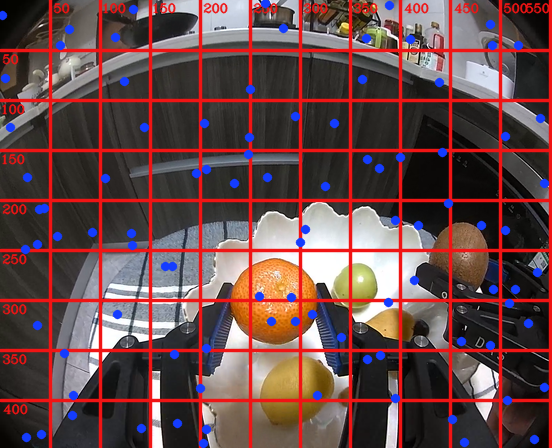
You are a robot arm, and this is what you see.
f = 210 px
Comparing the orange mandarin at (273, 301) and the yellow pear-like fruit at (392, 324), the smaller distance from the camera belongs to the orange mandarin.
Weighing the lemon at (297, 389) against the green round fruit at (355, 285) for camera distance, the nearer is the lemon.
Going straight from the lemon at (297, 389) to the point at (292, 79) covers 631 millimeters.
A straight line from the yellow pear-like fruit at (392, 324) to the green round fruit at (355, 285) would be 55 millimeters long.
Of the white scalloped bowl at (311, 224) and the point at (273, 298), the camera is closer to the point at (273, 298).
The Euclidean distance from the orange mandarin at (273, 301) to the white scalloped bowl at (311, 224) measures 166 millimeters.
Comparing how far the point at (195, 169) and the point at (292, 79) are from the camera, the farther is the point at (195, 169).
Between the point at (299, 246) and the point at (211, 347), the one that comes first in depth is the point at (211, 347).
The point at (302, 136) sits 594 millimeters from the camera.
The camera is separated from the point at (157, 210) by 710 millimeters.
